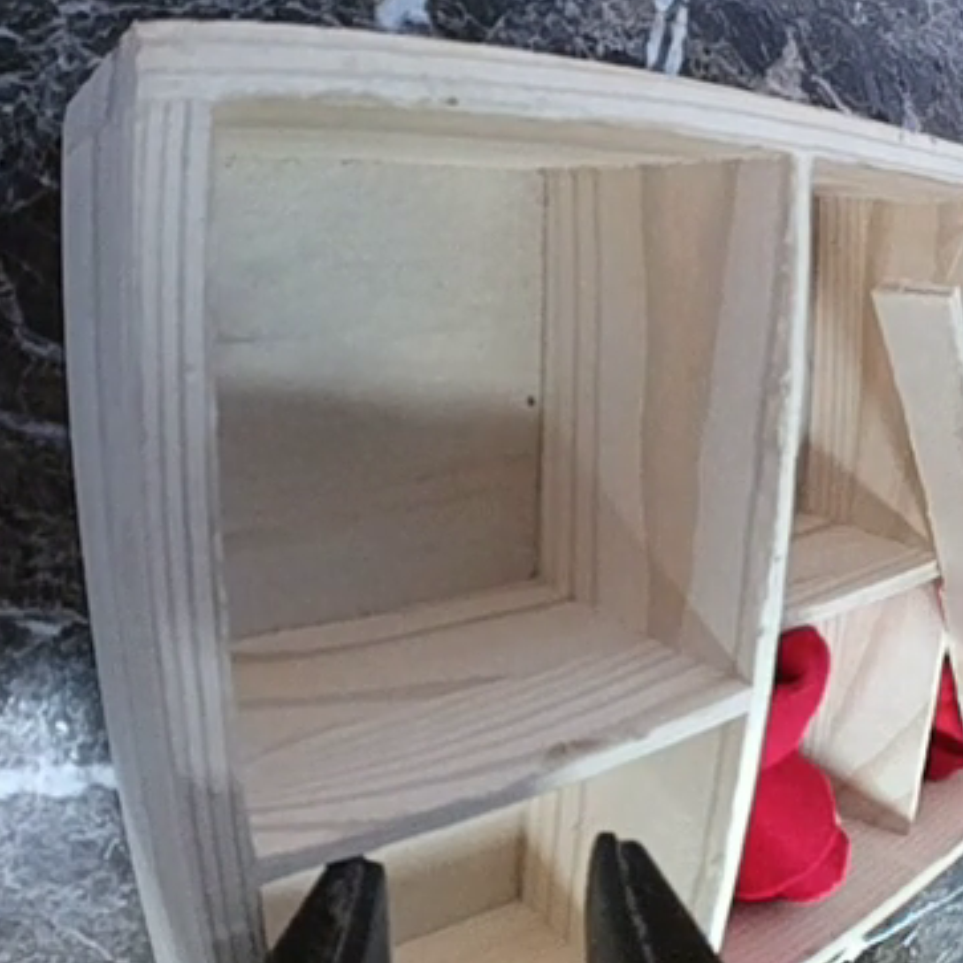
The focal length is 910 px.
Operator: To aim the TCP right at the wooden compartment box @ <510, 383>, is that up or down in the image?
Robot: up
